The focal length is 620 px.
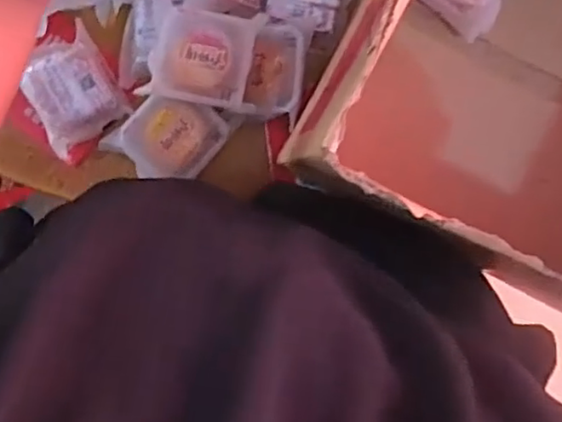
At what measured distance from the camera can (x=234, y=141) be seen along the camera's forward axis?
0.504 m

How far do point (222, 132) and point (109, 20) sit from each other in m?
0.130

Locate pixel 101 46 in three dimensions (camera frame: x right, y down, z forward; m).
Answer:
(-0.147, -0.134, 0.487)

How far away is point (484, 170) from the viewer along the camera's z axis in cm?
52.3

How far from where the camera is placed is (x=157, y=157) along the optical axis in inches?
18.66

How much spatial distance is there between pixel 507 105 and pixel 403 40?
10.0 cm

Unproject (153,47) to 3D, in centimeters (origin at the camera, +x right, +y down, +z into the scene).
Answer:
(-9.6, -12.3, 45.0)

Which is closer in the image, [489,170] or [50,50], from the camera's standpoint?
[50,50]

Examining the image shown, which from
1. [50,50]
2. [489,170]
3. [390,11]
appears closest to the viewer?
[390,11]

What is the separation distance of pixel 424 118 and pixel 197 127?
19.0 cm

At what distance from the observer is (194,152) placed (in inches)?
18.86

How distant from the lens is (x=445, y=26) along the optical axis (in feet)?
1.673

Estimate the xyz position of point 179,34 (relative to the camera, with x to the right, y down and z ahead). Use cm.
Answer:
(-7.5, -13.0, 44.1)

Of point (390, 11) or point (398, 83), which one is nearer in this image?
point (390, 11)

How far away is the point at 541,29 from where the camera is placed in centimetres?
54.5

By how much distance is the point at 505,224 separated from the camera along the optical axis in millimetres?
530

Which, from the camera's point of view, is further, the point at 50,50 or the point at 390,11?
the point at 50,50

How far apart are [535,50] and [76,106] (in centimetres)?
40.3

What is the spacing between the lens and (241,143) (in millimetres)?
505

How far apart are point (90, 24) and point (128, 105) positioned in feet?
0.242

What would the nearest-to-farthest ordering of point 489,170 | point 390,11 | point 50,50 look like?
point 390,11
point 50,50
point 489,170

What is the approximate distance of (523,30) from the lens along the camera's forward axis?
21.59 inches

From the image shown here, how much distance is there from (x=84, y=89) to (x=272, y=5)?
16.2 cm
